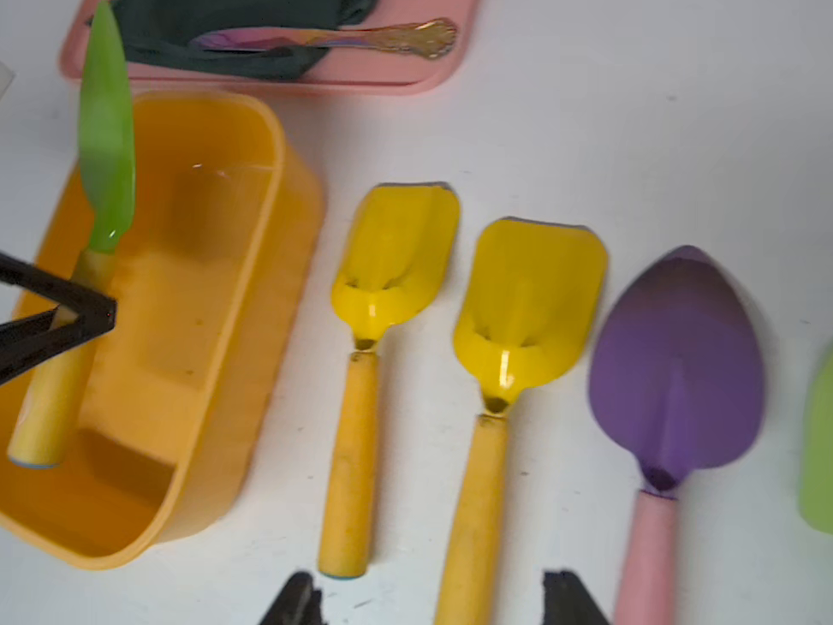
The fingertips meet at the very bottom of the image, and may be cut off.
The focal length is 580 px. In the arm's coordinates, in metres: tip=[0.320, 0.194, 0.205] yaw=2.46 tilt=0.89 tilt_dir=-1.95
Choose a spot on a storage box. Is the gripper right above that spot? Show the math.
Storage box: at (223, 423)
Going straight down, the gripper lands at: (572, 547)
Offset right in the image ≈ -0.162 m
Offset up in the image ≈ 0.051 m
Image right, in the arm's axes = (cos(yaw), sin(yaw)) = (cos(2.46), sin(2.46)) = (-0.777, 0.630)
Image up, in the arm's axes = (-sin(yaw), cos(yaw)) = (-0.630, -0.777)
Move = offset right * image right + offset up * image up = -0.162 * (-0.777, 0.630) + 0.051 * (-0.630, -0.777) = (0.094, -0.142) m
Target = tip + move = (0.320, 0.194) + (0.094, -0.142) = (0.414, 0.052) m
Distance to move = sqrt(0.094^2 + (-0.142)^2) = 0.170 m
Lined up (within 0.02 m)? 0.170 >= 0.02, so no
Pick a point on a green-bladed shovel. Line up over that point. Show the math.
Green-bladed shovel: at (108, 138)
Going straight down, the gripper lands at: (572, 547)
Offset right in the image ≈ -0.191 m
Offset up in the image ≈ 0.169 m
Image right, in the arm's axes = (cos(yaw), sin(yaw)) = (cos(2.46), sin(2.46)) = (-0.777, 0.630)
Image up, in the arm's axes = (-sin(yaw), cos(yaw)) = (-0.630, -0.777)
Move = offset right * image right + offset up * image up = -0.191 * (-0.777, 0.630) + 0.169 * (-0.630, -0.777) = (0.042, -0.252) m
Target = tip + move = (0.320, 0.194) + (0.042, -0.252) = (0.362, -0.058) m
Distance to move = sqrt(0.042^2 + (-0.252)^2) = 0.255 m
Lined up already (within 0.02 m)? 0.255 >= 0.02, so no
